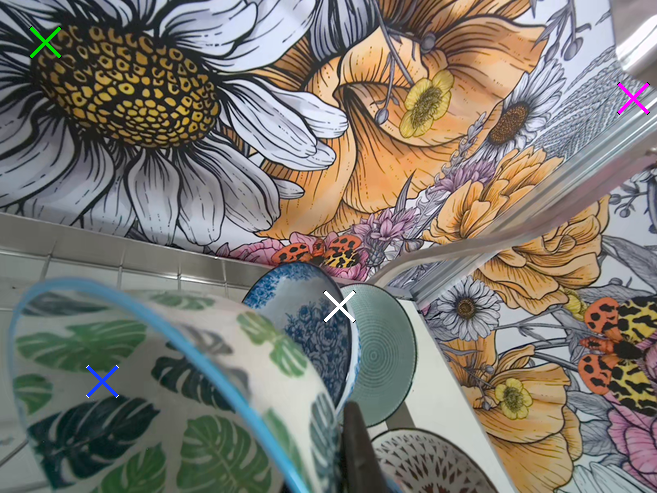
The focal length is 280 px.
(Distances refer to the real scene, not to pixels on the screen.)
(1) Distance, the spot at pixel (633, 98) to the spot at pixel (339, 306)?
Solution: Estimated: 535 mm.
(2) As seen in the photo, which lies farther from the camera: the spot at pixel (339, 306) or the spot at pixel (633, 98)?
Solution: The spot at pixel (633, 98) is the farther one.
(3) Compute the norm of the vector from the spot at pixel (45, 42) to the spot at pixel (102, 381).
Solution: About 192 mm.
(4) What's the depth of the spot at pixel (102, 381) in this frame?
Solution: I'd estimate 103 mm.
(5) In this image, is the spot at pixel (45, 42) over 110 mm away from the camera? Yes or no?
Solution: Yes
